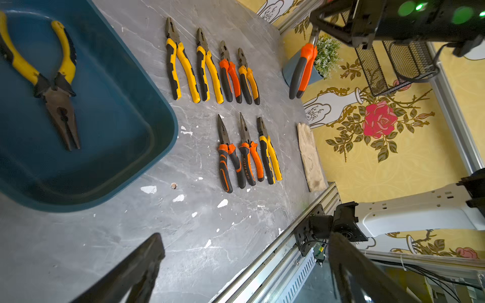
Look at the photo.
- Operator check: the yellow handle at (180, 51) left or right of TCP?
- Left.
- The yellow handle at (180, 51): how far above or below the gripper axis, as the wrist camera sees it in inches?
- Up 3.7 inches.
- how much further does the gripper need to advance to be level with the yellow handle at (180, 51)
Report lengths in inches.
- 12.9 inches.
